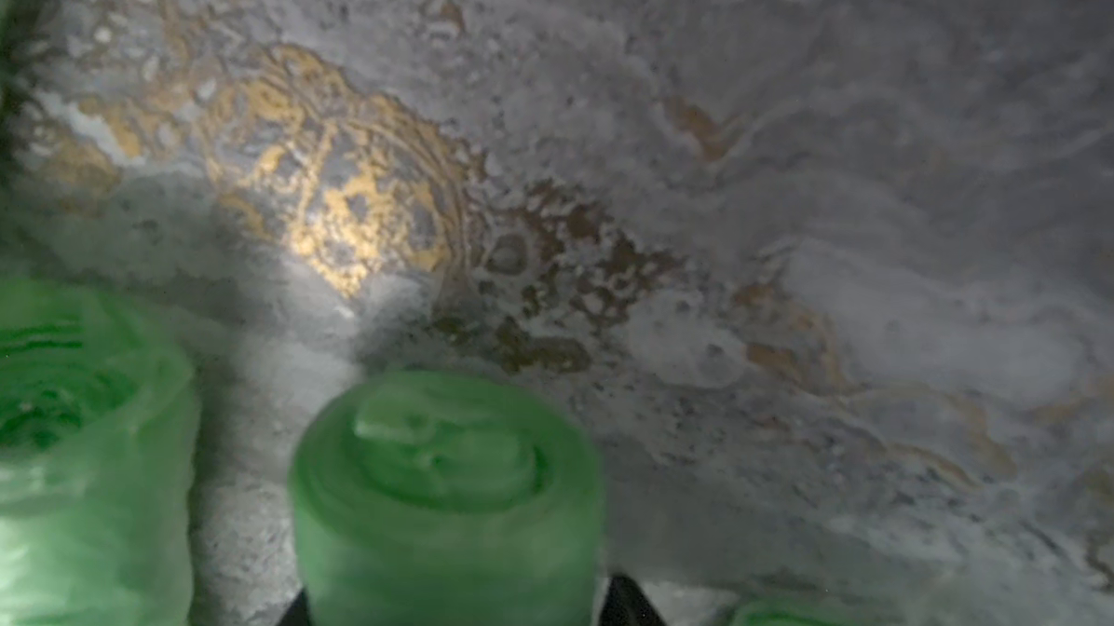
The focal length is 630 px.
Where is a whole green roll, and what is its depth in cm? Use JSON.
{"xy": [425, 561], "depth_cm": 6.7}
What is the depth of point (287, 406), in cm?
9.7
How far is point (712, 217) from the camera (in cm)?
7.6
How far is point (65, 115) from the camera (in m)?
0.082
